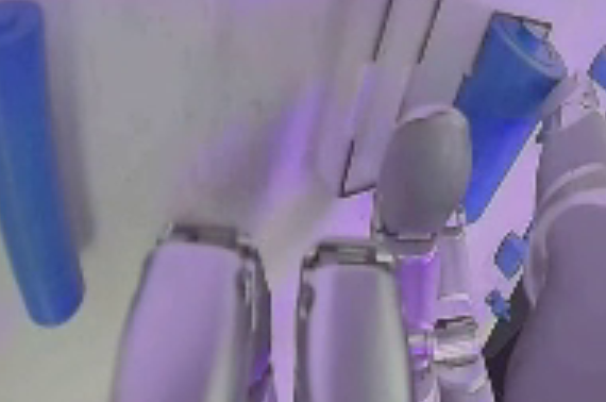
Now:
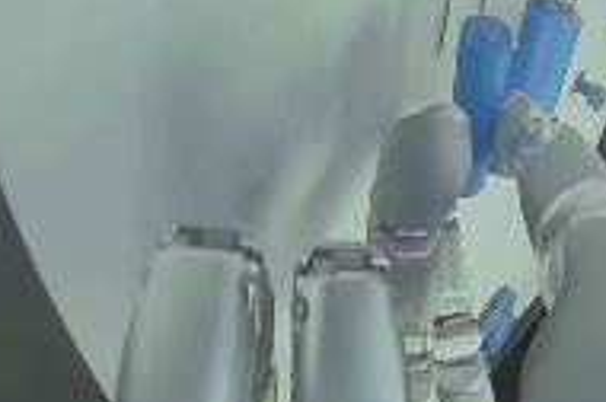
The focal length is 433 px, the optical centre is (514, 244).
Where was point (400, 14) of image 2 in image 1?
[334, 3]
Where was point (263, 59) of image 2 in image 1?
[155, 17]
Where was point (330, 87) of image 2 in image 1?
[238, 72]
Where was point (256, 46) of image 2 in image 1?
[149, 0]
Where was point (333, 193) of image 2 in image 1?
[235, 200]
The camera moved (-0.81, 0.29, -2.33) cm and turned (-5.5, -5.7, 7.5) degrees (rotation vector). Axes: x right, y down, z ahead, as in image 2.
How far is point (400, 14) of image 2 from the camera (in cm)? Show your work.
Same point in image 1: (334, 3)
Lens distortion: too large to triangulate
Estimated depth ≈ 12.0 cm
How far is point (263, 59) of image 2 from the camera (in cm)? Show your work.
Same point in image 1: (155, 17)
Lens distortion: too large to triangulate
Estimated depth ≈ 8.9 cm
